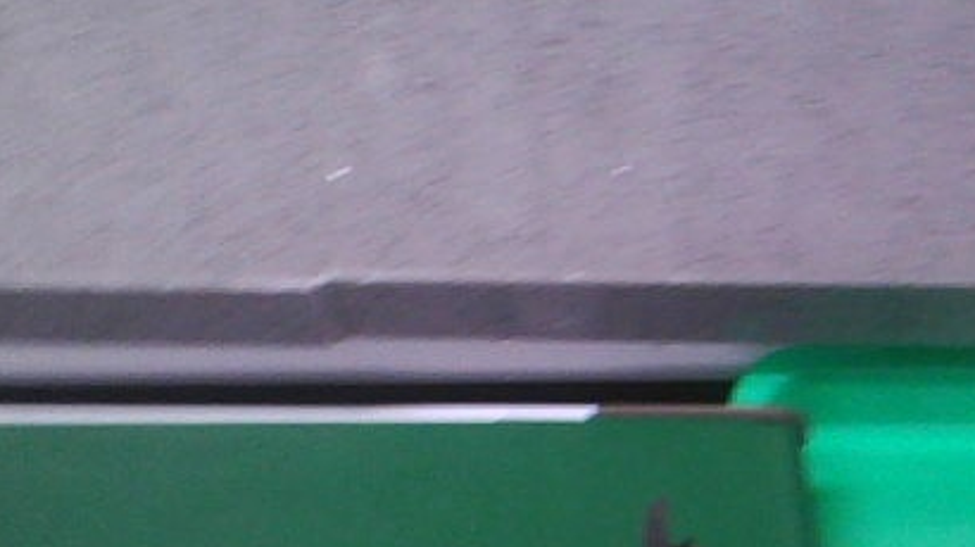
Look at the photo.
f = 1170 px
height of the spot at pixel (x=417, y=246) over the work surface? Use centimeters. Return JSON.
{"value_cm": 0.0}

